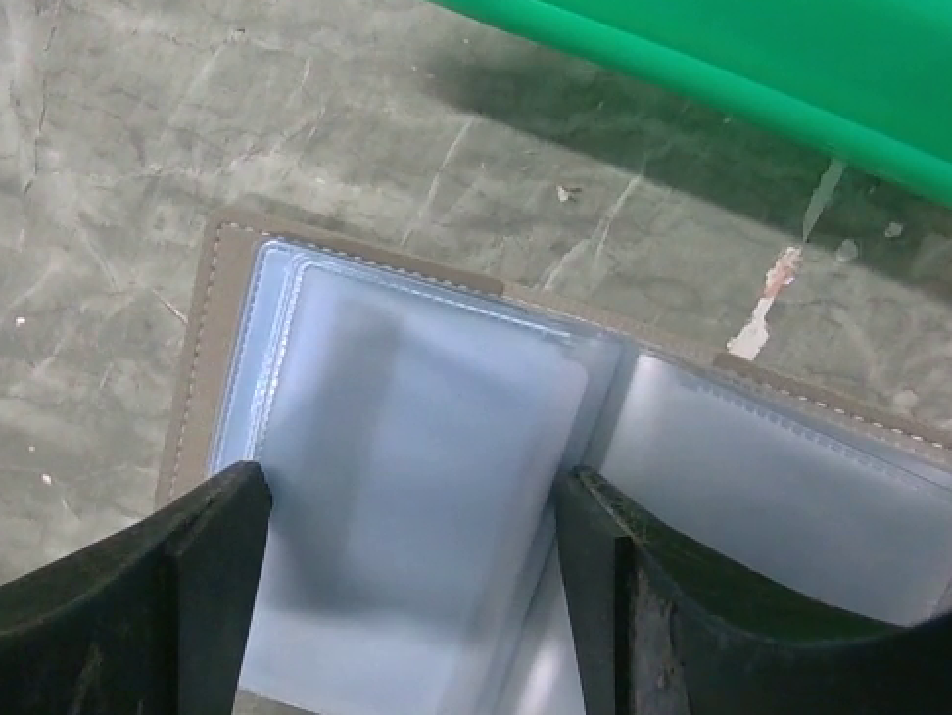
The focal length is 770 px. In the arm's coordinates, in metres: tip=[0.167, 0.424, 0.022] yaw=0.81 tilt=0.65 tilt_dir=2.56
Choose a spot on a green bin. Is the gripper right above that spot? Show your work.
Green bin: pixel (890, 46)
Spot straight below the gripper: (425, 475)
Offset right in the image ~ 0.065 m
Offset up in the image ~ 0.071 m
Image right, in the arm's axes = (cos(yaw), sin(yaw)) = (cos(0.81), sin(0.81)) = (0.689, 0.724)
Image up, in the arm's axes = (-sin(yaw), cos(yaw)) = (-0.724, 0.689)
Move = offset right * image right + offset up * image up = 0.065 * (0.689, 0.724) + 0.071 * (-0.724, 0.689) = (-0.007, 0.096) m
Target = tip + move = (0.167, 0.424) + (-0.007, 0.096) = (0.160, 0.520) m
Distance to move = sqrt((-0.007)**2 + 0.096**2) = 0.096 m
Lined up (within 0.02 m)? 0.096 >= 0.02, so no
